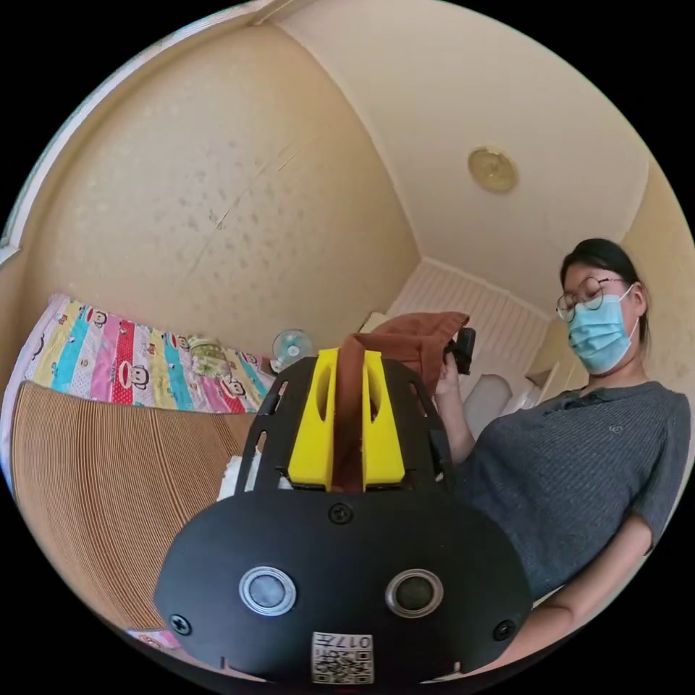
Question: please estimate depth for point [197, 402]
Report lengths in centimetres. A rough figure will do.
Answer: 85

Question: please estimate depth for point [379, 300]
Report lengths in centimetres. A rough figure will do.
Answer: 294

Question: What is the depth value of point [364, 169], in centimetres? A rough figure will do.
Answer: 161

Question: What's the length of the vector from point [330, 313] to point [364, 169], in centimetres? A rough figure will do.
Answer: 168

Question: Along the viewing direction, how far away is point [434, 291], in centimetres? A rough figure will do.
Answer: 286

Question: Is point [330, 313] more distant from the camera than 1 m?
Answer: yes

